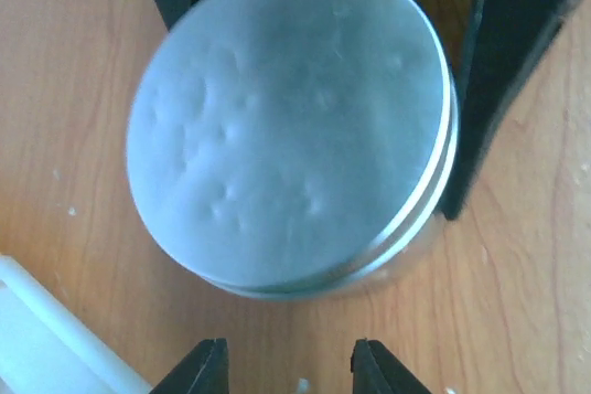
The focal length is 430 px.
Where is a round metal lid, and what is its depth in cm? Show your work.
Location: (289, 121)
Edges: (146, 225), (428, 22)
Size in the image = sqrt((428 - 146)^2 + (225 - 22)^2) = 347 px
Physical size ≈ 7.9 cm
Depth = focal length * physical size / size in the image = 430 * 7.9 / 347 = 9.8 cm
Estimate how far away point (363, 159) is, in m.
0.09
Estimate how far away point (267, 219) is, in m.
0.09
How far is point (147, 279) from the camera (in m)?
0.18
